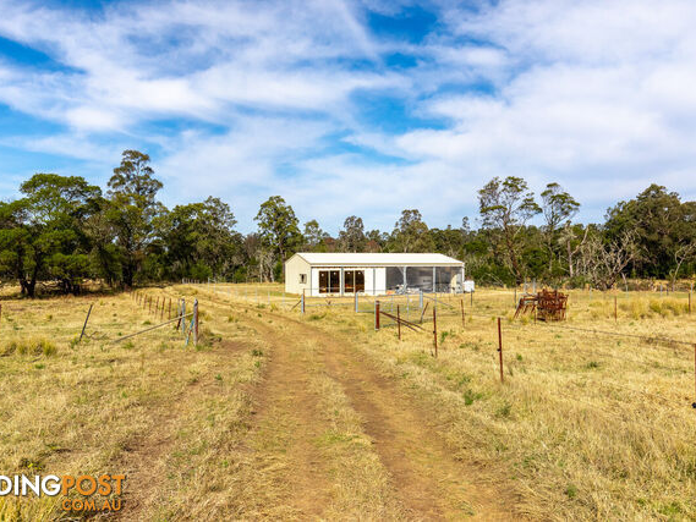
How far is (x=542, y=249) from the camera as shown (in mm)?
57522

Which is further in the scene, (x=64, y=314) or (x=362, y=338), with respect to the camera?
(x=64, y=314)

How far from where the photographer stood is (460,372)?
10.6 metres

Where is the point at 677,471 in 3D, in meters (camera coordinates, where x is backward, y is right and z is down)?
(-5.25, 4.18, 2.68)

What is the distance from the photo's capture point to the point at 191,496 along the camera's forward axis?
4.71m

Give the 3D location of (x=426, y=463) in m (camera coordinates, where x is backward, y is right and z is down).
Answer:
(-6.03, 1.16, 3.03)

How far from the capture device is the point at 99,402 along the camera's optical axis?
7918 mm

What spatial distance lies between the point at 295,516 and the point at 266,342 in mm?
11696

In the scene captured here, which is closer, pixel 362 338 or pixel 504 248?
pixel 362 338

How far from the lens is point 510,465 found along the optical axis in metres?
5.84

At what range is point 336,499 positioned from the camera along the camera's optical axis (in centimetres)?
492

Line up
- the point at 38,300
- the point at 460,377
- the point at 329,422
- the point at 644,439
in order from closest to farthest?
the point at 644,439
the point at 329,422
the point at 460,377
the point at 38,300

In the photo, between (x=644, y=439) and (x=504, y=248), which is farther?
(x=504, y=248)

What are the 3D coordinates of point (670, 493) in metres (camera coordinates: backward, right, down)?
(-4.82, 3.76, 2.71)

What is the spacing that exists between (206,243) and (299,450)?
206ft

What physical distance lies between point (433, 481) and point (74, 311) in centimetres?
2953

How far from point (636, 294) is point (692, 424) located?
3530 centimetres

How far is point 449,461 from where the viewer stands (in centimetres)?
613

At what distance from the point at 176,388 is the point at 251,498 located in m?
5.24

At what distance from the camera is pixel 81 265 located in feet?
123

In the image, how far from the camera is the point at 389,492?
513 centimetres

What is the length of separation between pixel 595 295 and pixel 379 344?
1170 inches

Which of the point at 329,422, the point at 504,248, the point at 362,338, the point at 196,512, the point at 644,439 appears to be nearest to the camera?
the point at 196,512
